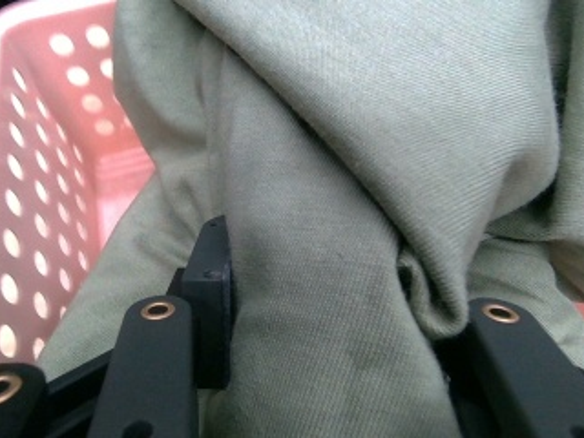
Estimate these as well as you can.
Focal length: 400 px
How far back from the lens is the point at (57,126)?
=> Somewhere near 17.7 cm.
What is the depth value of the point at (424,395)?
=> Roughly 6.3 cm from the viewpoint.
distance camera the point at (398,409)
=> Looks like 6.2 cm.
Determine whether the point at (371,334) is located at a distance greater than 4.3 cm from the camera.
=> Yes.
